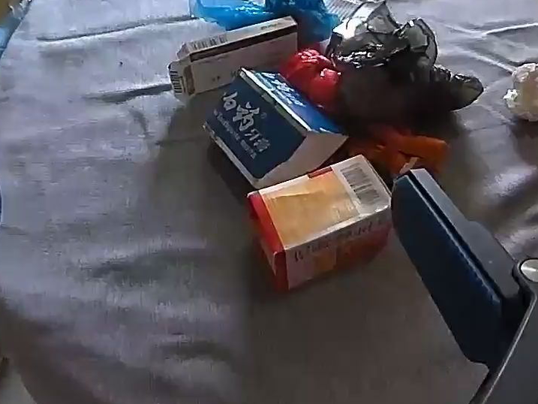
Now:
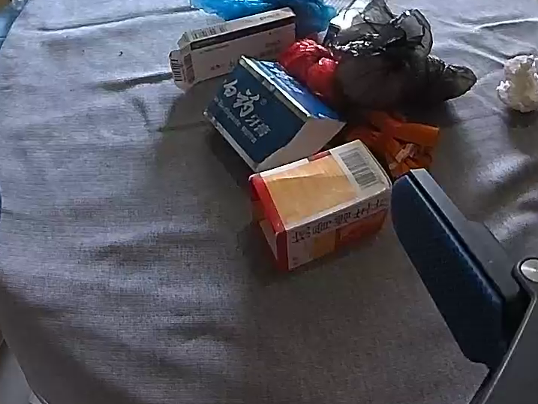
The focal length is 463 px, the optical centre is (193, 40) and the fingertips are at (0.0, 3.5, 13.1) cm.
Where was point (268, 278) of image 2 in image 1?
[267, 298]
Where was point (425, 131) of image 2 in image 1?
[430, 145]
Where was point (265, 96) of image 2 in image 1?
[266, 109]
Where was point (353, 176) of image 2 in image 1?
[355, 192]
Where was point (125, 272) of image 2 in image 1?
[122, 290]
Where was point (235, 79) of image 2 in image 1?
[234, 91]
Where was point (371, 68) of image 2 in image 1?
[374, 80]
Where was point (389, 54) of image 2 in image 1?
[392, 65]
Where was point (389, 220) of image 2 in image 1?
[392, 235]
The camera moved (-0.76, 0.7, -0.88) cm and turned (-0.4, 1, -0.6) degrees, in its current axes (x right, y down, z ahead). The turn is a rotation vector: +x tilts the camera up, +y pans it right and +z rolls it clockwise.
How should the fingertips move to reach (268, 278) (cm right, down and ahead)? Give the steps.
In image 1: (267, 298)
Lens distortion: too large to triangulate
Estimated depth ≈ 26.5 cm
Right of the camera ≈ 4.8 cm
Down from the camera ≈ 15.1 cm
Offset = (right, down, depth) − fingertips = (4.8, 15.1, 26.5) − (0.0, 3.5, 13.1) = (4.8, 11.6, 13.4) cm
If I closed now, would that point be between the fingertips? no
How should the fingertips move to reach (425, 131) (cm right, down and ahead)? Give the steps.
In image 1: (430, 145)
Lens distortion: too large to triangulate
Estimated depth ≈ 30.4 cm
Right of the camera ≈ 17.0 cm
Down from the camera ≈ 6.7 cm
Offset = (right, down, depth) − fingertips = (17.0, 6.7, 30.4) − (0.0, 3.5, 13.1) = (17.0, 3.2, 17.3) cm
If I closed now, would that point be between the fingertips? no
